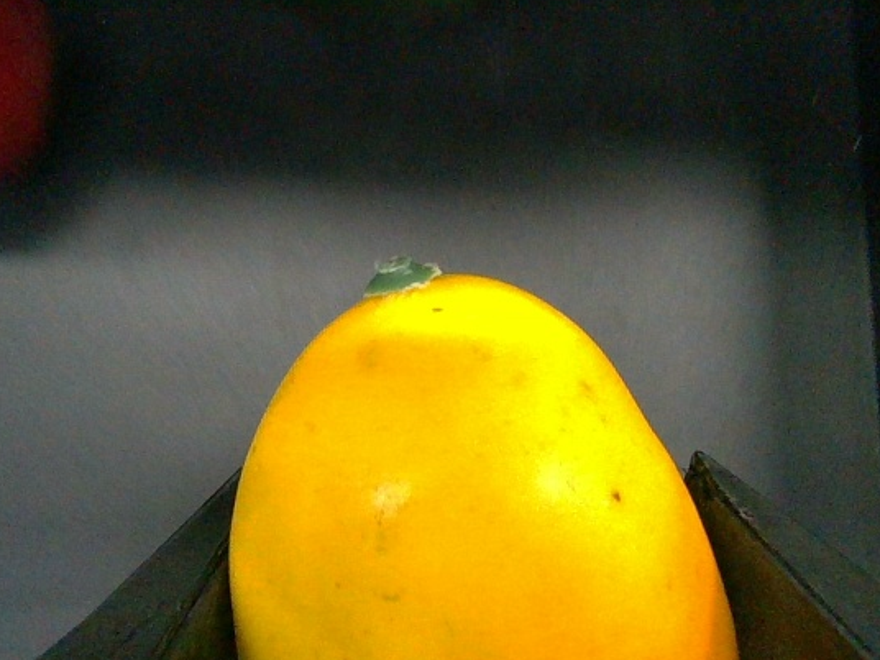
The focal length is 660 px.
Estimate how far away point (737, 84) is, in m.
0.22
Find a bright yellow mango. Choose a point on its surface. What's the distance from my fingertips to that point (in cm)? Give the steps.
Where the fingertips would meet: pixel (466, 470), depth ≈ 10.0 cm
Bright yellow mango: pixel (472, 511), depth ≈ 6.6 cm
Ahead = object depth - fingertip depth = 6.6 - 10.0 = -3.4 cm
Right of the fingertips ≈ -0.2 cm
Down from the fingertips ≈ -0.3 cm
Distance = sqrt(ahead^2 + right^2 + down^2) = sqrt((-3.4)^2 + (-0.2)^2 + (-0.3)^2) = 3.4 cm
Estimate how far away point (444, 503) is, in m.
0.07
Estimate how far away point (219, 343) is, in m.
0.20
